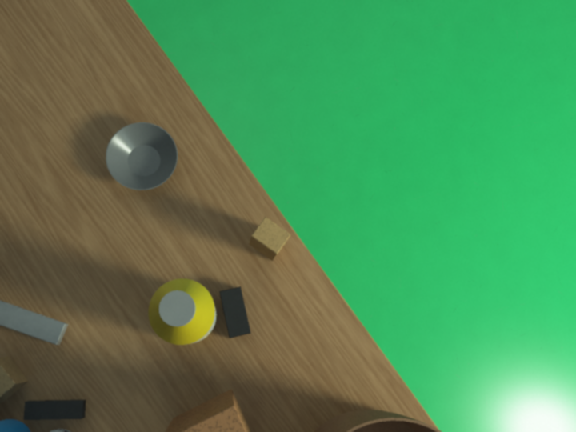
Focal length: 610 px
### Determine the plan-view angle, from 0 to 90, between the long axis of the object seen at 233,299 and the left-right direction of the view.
about 77°

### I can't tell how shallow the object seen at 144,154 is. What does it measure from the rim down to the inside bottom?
about 19 millimetres

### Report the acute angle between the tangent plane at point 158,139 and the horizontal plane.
about 42°

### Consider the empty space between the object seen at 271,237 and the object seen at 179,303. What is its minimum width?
about 78 millimetres

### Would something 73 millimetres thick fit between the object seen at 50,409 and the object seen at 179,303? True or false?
true

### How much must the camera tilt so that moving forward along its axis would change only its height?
about 13°

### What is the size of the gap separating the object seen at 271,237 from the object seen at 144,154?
about 120 millimetres

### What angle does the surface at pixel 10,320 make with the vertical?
about 90°

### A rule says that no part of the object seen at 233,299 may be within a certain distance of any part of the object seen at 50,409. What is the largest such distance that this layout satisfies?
about 171 millimetres

